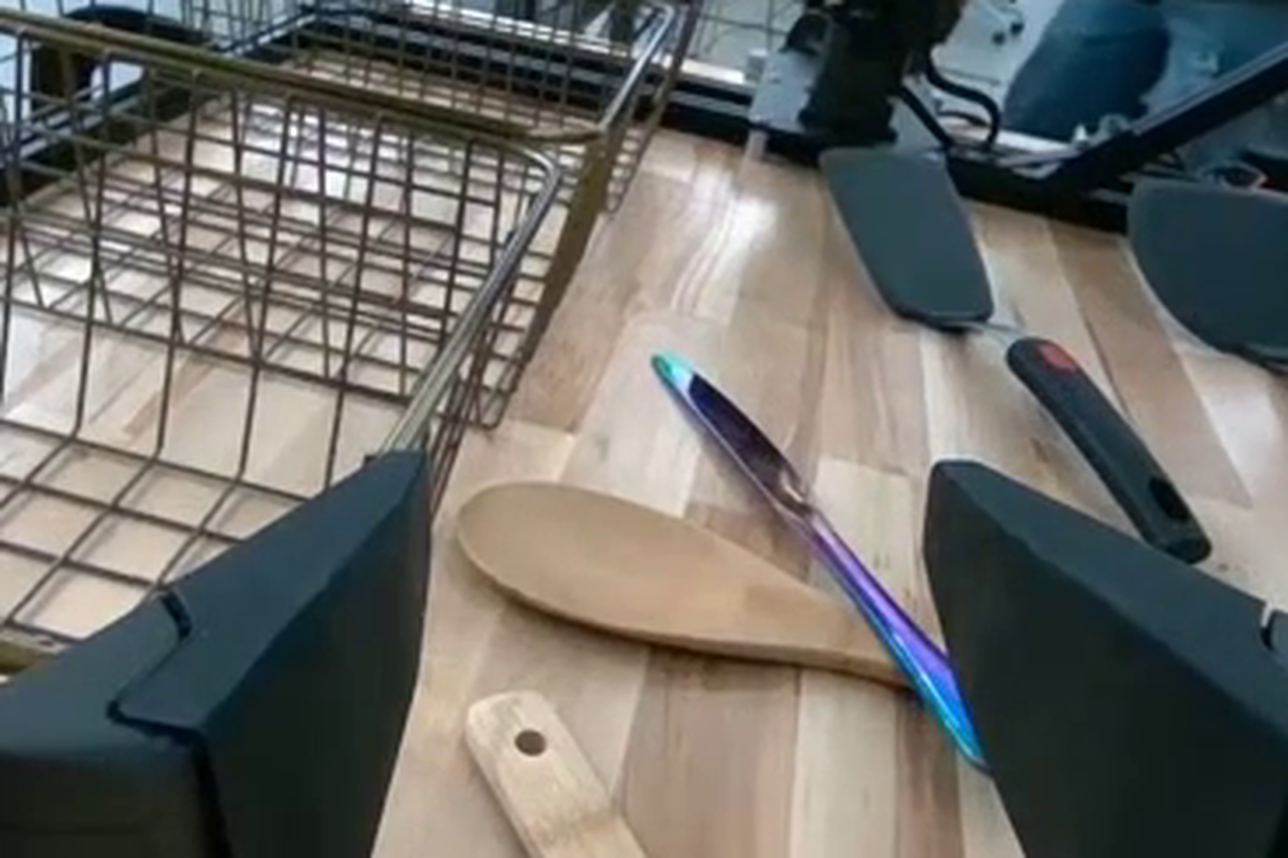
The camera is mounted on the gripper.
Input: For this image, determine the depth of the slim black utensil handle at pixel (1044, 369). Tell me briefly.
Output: 48.0 centimetres from the camera.
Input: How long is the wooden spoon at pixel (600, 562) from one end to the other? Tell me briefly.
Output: Roughly 13.6 centimetres.
